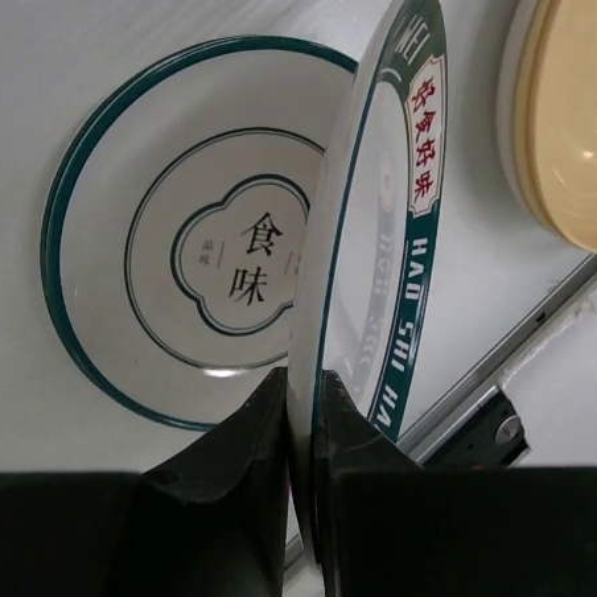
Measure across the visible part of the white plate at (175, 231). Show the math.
Physical size ≈ 17.1 cm
Opposite edges: (134, 411), (224, 40)
Size in pixels = √((224 − 134)² + (411 − 40)²) = 382 px
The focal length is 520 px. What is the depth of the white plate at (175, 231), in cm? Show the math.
Depth = focal length × physical size / size in pixels = 520 × 17.1 / 382 = 23.3 cm
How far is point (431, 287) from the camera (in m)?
0.321
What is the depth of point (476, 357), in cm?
37.9
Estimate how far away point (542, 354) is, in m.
0.415
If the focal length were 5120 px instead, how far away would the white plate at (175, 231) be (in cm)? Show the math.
Depth = focal length × physical size / size in pixels = 5120 × 17.1 / 382 = 229.2 cm
